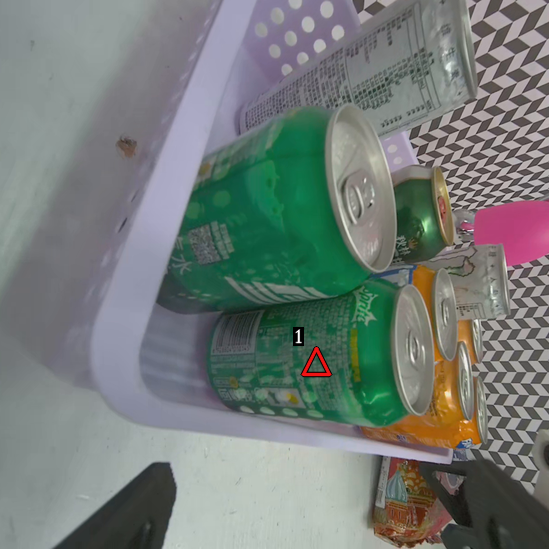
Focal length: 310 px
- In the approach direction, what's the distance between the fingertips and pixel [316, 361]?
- 4.4 cm
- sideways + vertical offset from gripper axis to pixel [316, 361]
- 0.6 cm right, 0.3 cm up
